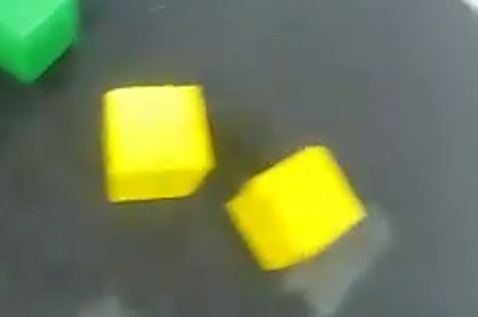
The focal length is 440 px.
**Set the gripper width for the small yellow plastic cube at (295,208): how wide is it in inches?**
I'd say 1.6in.

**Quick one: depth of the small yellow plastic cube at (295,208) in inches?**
I'd say 5.3in.

